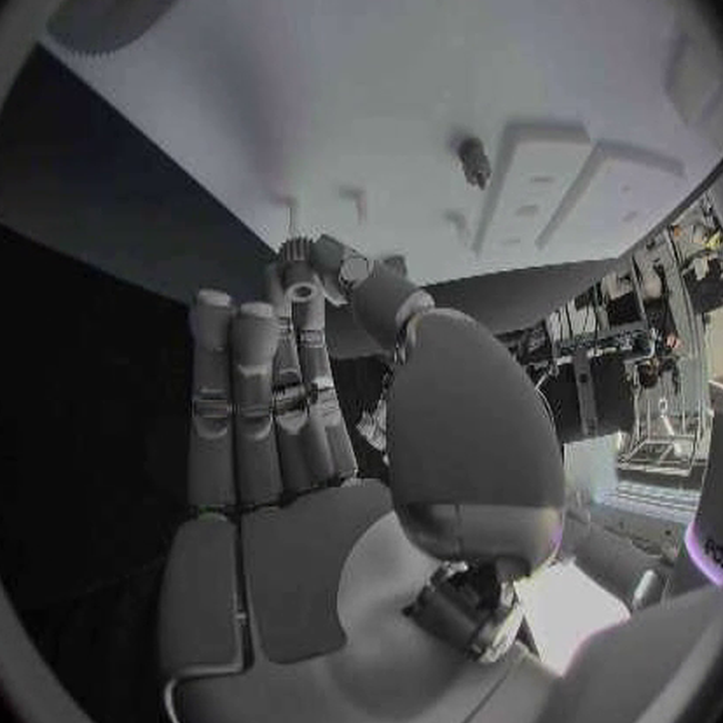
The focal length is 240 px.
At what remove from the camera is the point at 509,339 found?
0.86 metres

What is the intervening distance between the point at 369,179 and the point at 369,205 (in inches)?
0.76

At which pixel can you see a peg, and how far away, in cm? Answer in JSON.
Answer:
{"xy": [472, 158], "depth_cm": 9.0}

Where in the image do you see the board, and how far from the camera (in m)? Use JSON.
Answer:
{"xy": [385, 86], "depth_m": 0.068}

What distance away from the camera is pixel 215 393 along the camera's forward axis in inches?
3.05

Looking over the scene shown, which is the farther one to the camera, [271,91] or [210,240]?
[210,240]

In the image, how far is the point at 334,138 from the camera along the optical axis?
0.292 feet

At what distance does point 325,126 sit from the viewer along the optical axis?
0.271 feet

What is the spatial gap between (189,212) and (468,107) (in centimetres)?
16.3

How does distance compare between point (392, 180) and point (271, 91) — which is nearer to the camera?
point (271, 91)

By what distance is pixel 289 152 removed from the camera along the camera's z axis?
9.2 cm

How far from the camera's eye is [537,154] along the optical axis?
0.277ft

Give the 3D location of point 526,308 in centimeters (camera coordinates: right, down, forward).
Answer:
(33.0, -8.2, 39.8)

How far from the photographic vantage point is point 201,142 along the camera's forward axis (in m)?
0.07

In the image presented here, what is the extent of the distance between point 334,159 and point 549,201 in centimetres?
14.5

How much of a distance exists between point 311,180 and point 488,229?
0.13m

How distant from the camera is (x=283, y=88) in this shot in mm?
63

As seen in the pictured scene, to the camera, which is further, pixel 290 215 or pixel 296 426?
pixel 290 215

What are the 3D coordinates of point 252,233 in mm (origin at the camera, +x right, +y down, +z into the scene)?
(-79, -73, 148)
